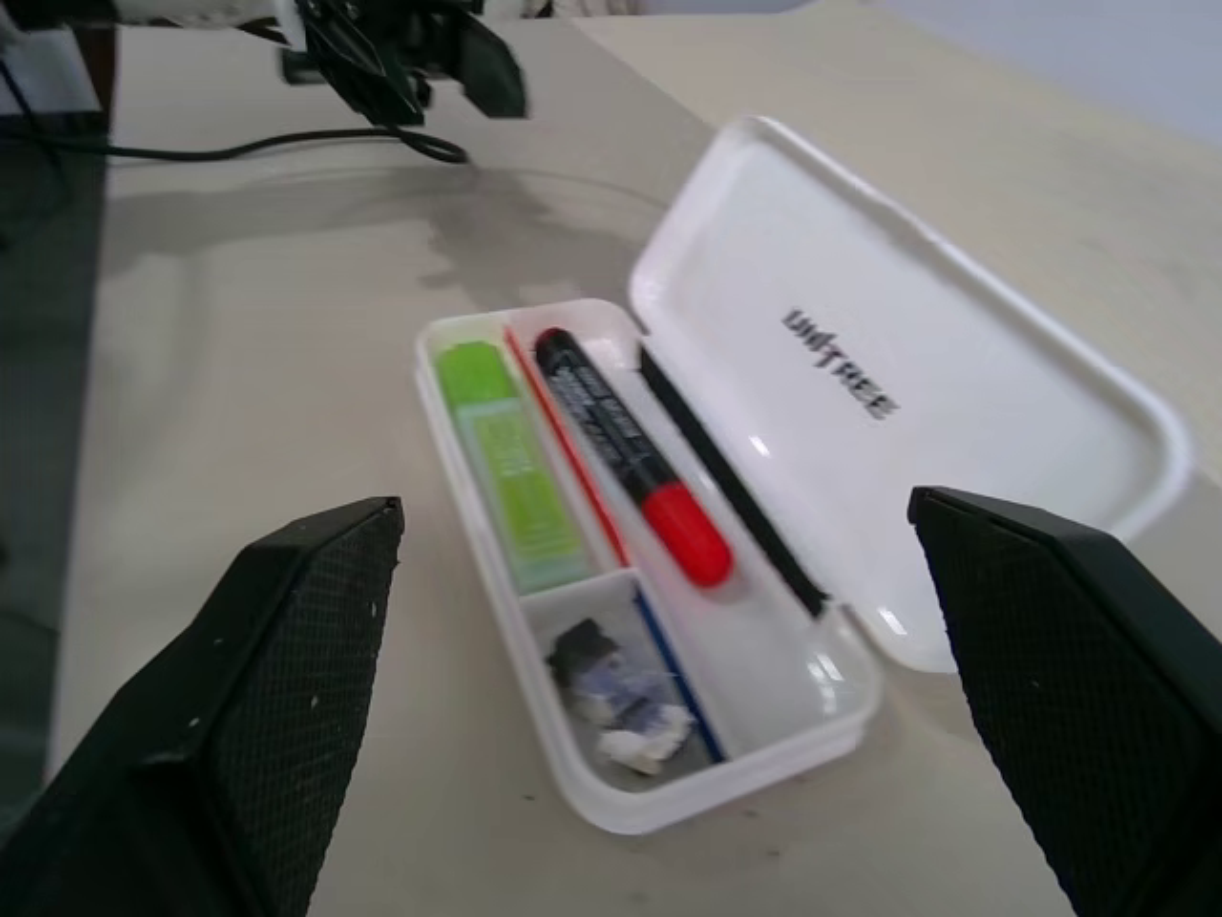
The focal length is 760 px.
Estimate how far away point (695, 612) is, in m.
0.226
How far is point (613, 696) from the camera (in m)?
0.198
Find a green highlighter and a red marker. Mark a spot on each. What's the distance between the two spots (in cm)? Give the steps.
Green highlighter: at (541, 539), depth: about 22.6 cm
Red marker: at (579, 386), depth: about 27.2 cm
Difference across the image: about 5.1 cm
Depth difference = 27.2 - 22.6 = 4.6 cm
Distance = sqrt(difference across the image^2 + depth difference^2) = sqrt(5.1^2 + 4.6^2) = 6.9 cm
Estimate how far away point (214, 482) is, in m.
0.254
